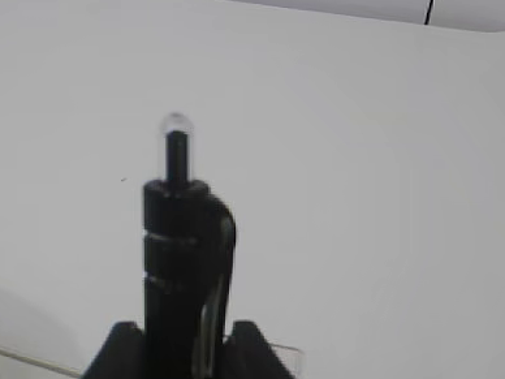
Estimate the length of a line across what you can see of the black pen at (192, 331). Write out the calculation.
Actual span ≈ 1.4 cm
Endpoints: (145, 330), (224, 332)
Span in pixels = sqrt((224 - 145)^2 + (332 - 330)^2) = 79 px
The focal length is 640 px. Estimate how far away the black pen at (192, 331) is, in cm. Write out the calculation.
Distance from the camera = focal length * actual span / span in pixels = 640 * 1.4 / 79 = 11.3 cm
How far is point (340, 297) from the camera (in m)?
0.367
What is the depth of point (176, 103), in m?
0.562
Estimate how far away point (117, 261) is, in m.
0.391
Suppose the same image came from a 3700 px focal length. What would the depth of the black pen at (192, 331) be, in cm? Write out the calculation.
Distance from the camera = focal length * actual span / span in pixels = 3700 * 1.4 / 79 = 65.6 cm
